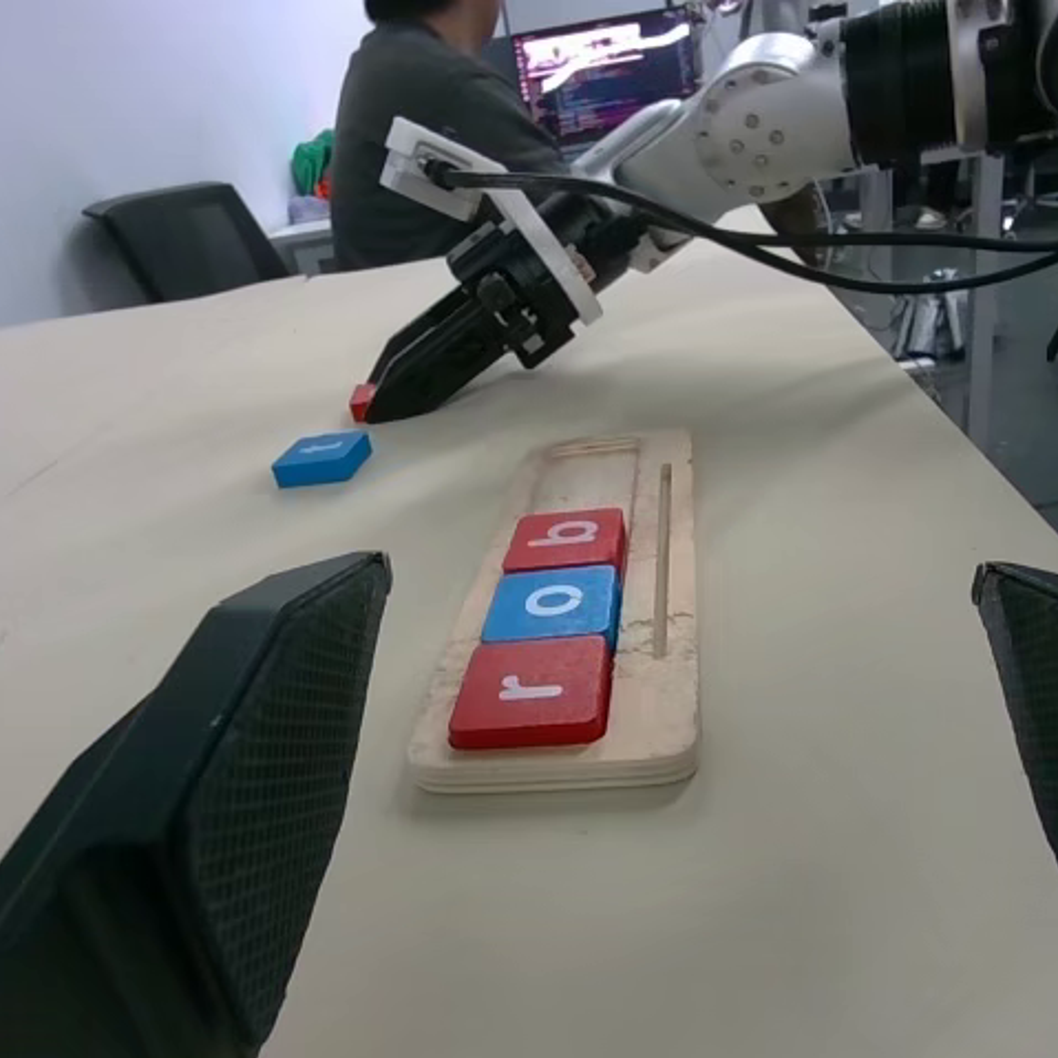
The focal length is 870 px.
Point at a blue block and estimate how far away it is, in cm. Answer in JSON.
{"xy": [542, 606], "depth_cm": 21.4}
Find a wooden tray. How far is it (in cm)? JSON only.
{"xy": [639, 473], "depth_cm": 29.2}
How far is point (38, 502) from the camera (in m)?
0.371
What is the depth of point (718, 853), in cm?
15.5
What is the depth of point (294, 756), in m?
0.073
